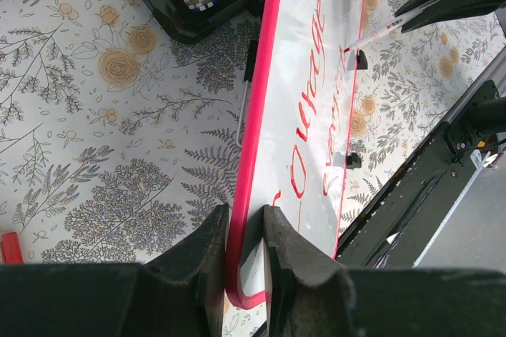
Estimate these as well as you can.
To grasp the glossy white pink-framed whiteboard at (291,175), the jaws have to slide right.
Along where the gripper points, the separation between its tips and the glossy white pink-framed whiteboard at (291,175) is 3.5cm.
